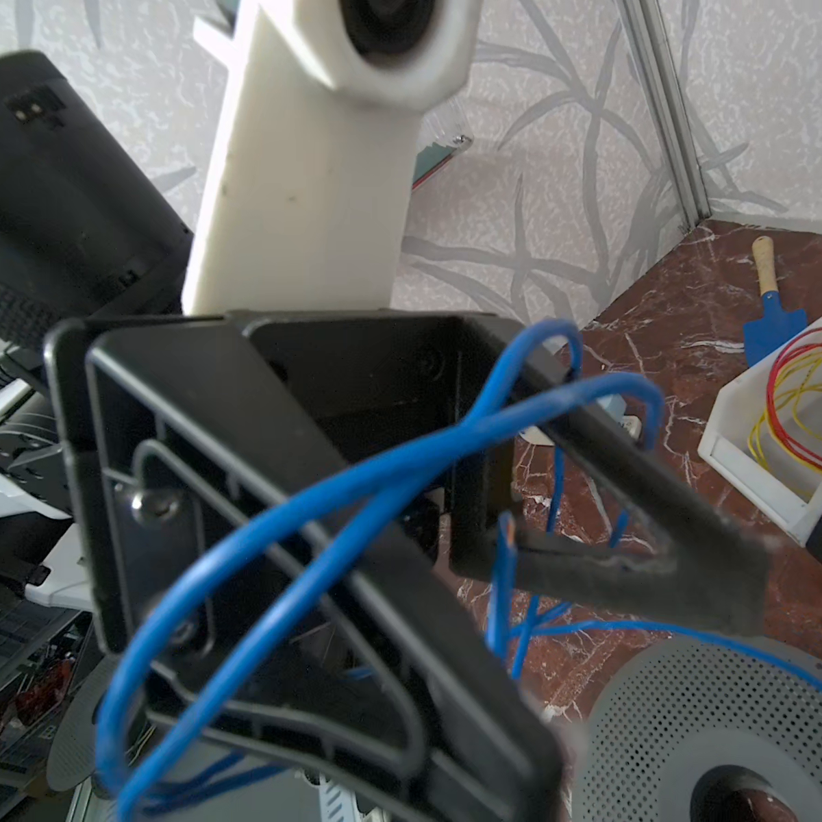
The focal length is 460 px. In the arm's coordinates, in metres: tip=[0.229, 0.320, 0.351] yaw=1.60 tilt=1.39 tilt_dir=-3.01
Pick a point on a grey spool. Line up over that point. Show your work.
Grey spool: pixel (705, 723)
Spot straight below the gripper: (456, 678)
Error right in the image ~ 0.013 m
Error up in the image ~ 0.070 m (measured parallel to the ground, though from here the point appears below the landing spot)
Image right, in the arm's axes = (cos(yaw), sin(yaw)) = (cos(1.60), sin(1.60)) = (-0.029, 1.000)
Image up, in the arm's axes = (-sin(yaw), cos(yaw)) = (-1.000, -0.029)
Move = error right * image right + error up * image up = 0.013 * (-0.029, 1.000) + 0.070 * (-1.000, -0.029) = (-0.070, 0.011) m
Goal = tip + move = (0.229, 0.320) + (-0.070, 0.011) = (0.159, 0.331) m
Length of the move = sqrt((-0.070)**2 + 0.011**2) = 0.071 m
Lined up before the move (within 0.02 m)? 0.071 >= 0.02, so no
